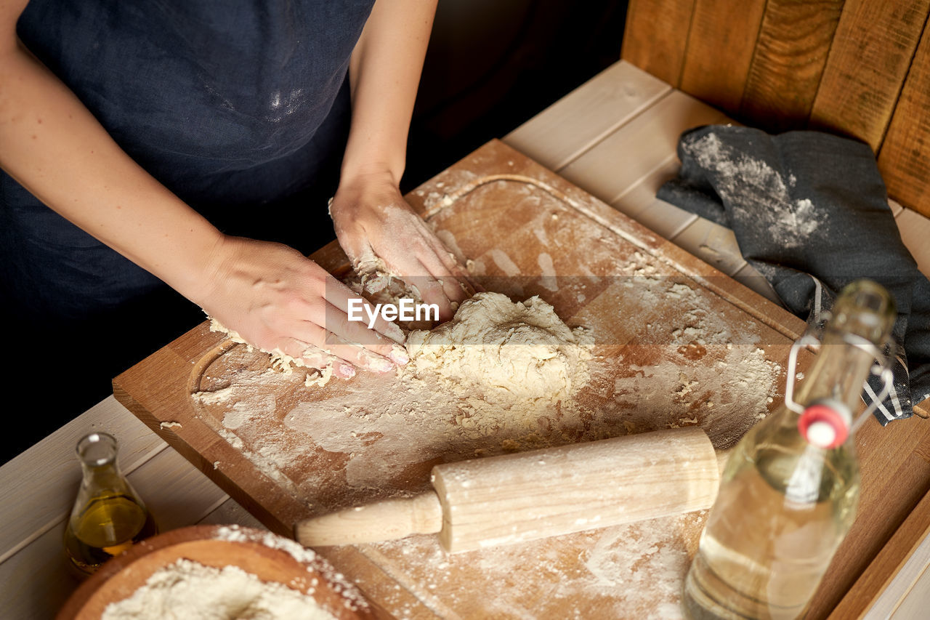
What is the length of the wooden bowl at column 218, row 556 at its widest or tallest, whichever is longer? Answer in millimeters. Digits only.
205
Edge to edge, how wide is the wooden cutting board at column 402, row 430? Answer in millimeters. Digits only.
390
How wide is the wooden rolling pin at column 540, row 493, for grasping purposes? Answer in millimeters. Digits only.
63
